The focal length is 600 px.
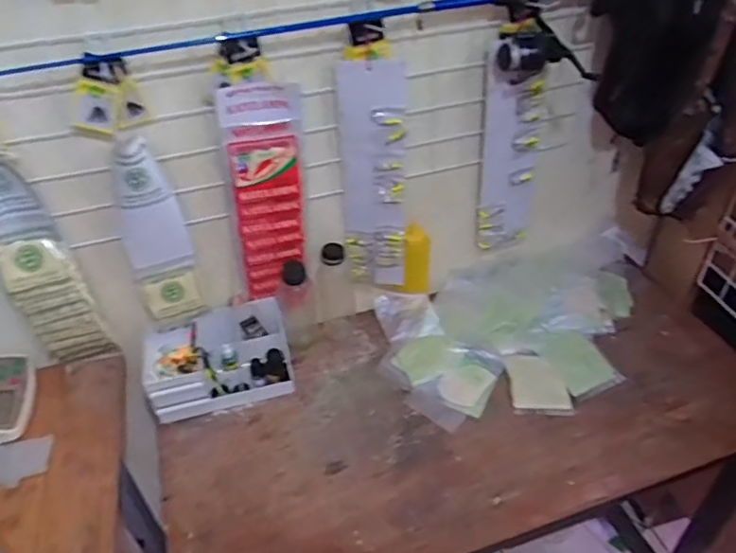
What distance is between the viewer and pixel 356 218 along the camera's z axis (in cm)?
100.2

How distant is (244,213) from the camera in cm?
91.1

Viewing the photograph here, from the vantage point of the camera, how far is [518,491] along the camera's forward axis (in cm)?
86.5

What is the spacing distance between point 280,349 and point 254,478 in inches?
8.32

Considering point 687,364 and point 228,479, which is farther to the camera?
point 687,364

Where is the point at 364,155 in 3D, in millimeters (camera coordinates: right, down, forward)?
(-5, -186, 922)

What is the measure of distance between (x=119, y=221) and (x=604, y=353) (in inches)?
32.79

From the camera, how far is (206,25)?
0.75 metres

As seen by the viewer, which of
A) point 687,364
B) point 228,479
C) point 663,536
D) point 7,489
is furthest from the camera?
point 663,536

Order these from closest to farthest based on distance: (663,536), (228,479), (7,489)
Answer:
(7,489), (228,479), (663,536)

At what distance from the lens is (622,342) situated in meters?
1.07

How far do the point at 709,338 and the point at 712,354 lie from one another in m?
0.05

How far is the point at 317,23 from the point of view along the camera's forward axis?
79.1cm

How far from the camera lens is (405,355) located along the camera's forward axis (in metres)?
1.07

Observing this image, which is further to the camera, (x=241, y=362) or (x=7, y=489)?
(x=241, y=362)

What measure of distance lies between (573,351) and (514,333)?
0.352ft

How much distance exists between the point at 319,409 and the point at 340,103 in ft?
1.62

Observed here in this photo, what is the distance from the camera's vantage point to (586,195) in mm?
1134

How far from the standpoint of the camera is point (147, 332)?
3.334 feet

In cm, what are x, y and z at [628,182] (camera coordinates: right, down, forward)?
(46.8, -16.9, 107.4)

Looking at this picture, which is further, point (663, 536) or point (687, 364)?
point (663, 536)

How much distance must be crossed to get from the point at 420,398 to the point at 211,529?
383 millimetres

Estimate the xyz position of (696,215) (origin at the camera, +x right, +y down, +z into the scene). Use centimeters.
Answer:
(58.1, -10.8, 105.5)
